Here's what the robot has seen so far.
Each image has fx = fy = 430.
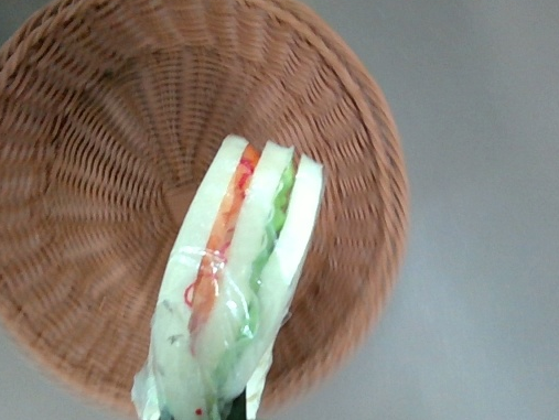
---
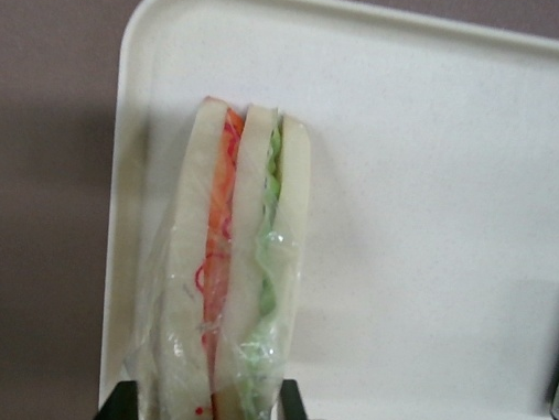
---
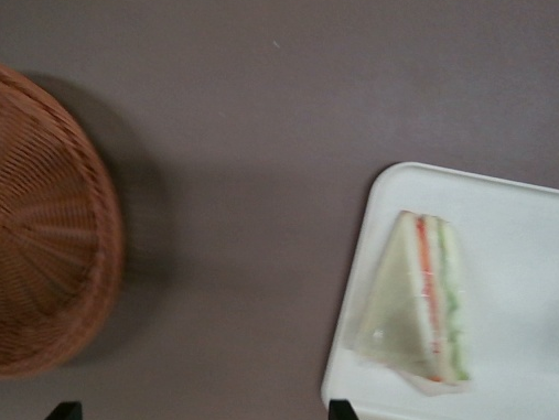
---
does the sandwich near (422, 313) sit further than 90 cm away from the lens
No.
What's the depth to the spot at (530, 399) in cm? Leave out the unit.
41.9
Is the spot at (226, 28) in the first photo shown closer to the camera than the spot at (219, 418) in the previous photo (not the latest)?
No.
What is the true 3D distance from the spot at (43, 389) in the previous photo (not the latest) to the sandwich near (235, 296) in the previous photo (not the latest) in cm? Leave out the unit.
16.7
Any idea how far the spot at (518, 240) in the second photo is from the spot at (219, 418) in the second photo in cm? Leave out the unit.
16.3
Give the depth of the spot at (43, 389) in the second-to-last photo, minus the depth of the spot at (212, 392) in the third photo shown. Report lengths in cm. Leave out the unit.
-20.7
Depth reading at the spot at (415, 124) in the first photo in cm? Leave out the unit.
31.9
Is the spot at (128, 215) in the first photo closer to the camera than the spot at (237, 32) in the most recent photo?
Yes.
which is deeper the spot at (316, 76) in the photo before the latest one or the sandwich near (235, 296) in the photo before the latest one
spot at (316, 76) in the photo before the latest one
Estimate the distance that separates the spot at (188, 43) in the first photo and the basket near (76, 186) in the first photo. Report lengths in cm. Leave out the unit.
13.5
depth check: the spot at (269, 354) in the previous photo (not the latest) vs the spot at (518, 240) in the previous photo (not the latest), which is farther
spot at (518, 240) in the previous photo (not the latest)
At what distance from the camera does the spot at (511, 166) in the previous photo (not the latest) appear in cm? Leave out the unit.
20.0
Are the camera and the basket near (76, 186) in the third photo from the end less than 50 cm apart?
Yes.
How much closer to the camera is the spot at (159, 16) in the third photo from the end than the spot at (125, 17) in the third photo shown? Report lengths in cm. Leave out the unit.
9.9
